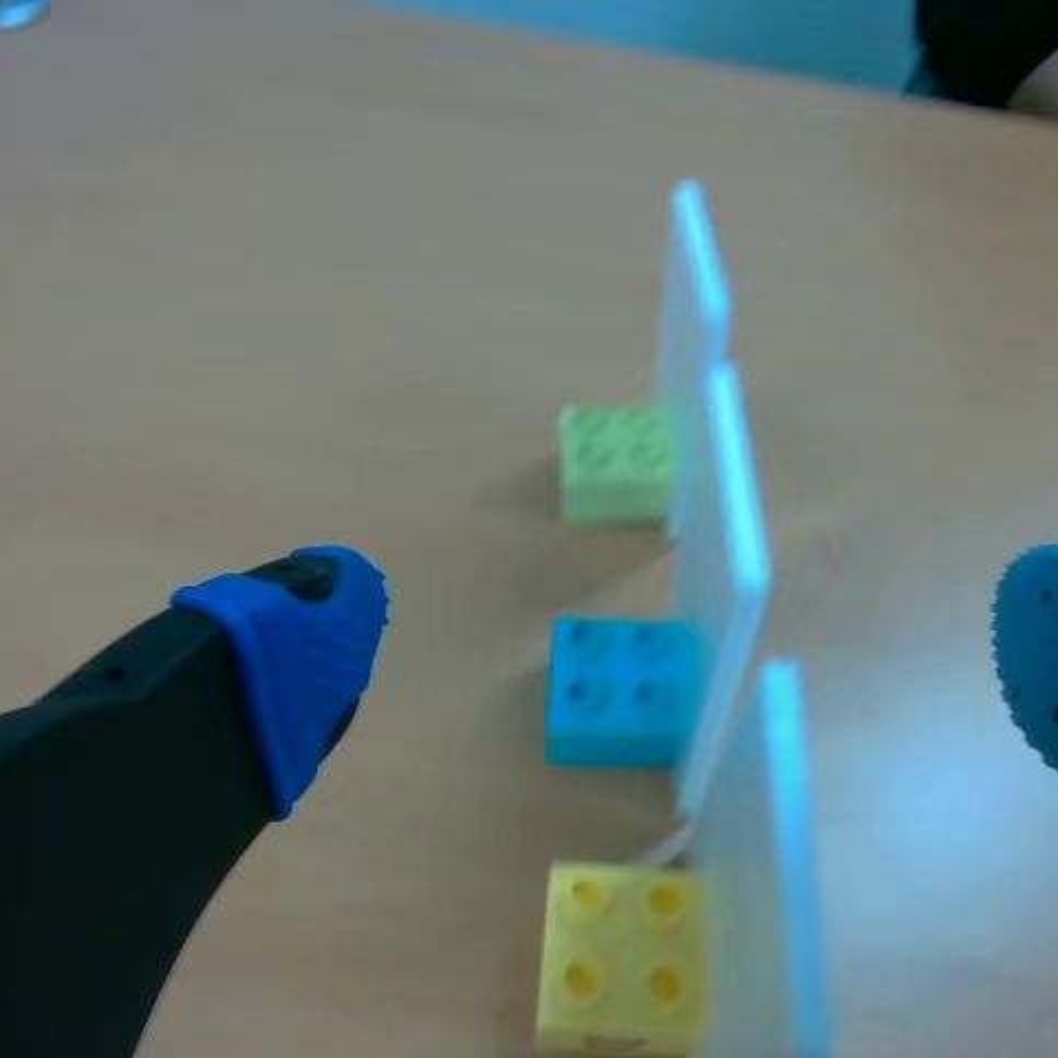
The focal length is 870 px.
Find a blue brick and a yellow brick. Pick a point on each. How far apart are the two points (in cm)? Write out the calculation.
Blue brick: at (620, 691), depth ≈ 21.7 cm
Yellow brick: at (620, 955), depth ≈ 17.6 cm
Difference in the image plane ≈ 4.7 cm
Depth difference = 21.7 - 17.6 = 4.1 cm
Distance = √(difference in the image plane² + depth difference²) = √(4.7² + 4.1²) = 6.2 cm
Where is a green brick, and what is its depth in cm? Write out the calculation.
Position in the image: (620, 461)
Edges: (616, 406), (616, 523)
Apparent size = 523 - 406 = 117 px
Real size ≈ 3.8 cm
Distance from the camera = focal length · real size / apparent size = 870 · 3.8 / 117 = 28.3 cm
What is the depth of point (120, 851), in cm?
7.4
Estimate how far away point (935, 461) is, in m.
0.330
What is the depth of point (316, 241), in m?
0.372
